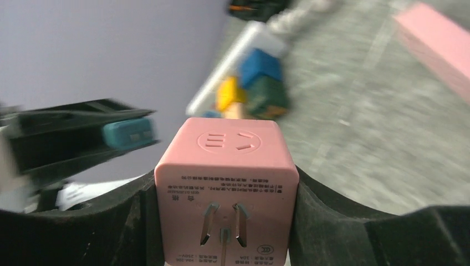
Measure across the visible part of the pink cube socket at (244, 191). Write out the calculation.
True span ≈ 5.7 cm
Edges: (157, 191), (296, 191)
Apparent span = 296 - 157 = 139 px
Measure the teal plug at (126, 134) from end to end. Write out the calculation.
True span ≈ 5.1 cm
Edges: (104, 139), (153, 130)
Apparent span = √((153 - 104)² + (139 - 130)²) = 50 px
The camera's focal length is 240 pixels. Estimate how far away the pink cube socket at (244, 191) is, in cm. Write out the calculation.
Distance = focal length × true span / apparent span = 240 × 5.7 / 139 = 9.8 cm
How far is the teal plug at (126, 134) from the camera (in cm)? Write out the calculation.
Distance = focal length × true span / apparent span = 240 × 5.1 / 50 = 24.5 cm
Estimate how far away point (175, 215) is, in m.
0.100
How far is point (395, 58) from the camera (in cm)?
29.1
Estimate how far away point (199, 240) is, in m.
0.105
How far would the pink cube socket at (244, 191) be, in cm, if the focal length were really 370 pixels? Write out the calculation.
Distance = focal length × true span / apparent span = 370 × 5.7 / 139 = 15.2 cm
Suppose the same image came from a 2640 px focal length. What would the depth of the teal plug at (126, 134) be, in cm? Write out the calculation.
Distance = focal length × true span / apparent span = 2640 × 5.1 / 50 = 269.3 cm
